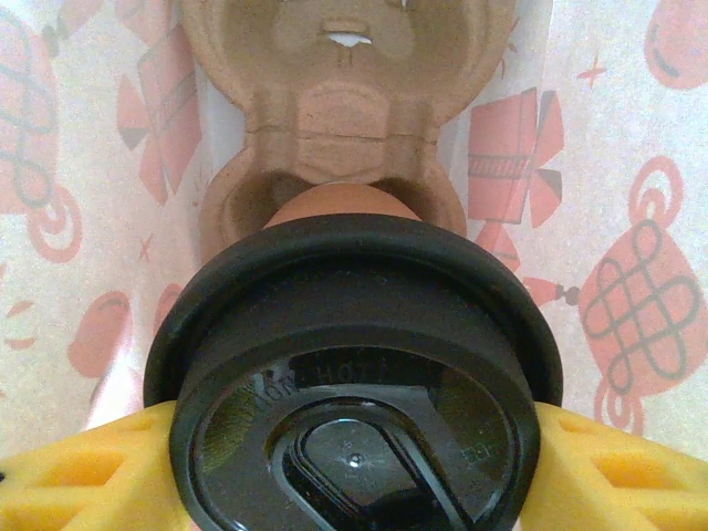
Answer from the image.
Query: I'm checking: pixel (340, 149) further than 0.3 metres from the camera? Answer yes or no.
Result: No.
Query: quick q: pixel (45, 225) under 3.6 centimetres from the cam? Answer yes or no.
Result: No.
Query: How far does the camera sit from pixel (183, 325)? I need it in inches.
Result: That's 3.2 inches.
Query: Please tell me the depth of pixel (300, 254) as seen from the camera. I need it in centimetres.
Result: 7.7 centimetres from the camera.
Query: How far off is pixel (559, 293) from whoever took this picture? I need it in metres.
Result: I'd say 0.127 metres.
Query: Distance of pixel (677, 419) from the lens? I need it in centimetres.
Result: 8.4 centimetres from the camera.
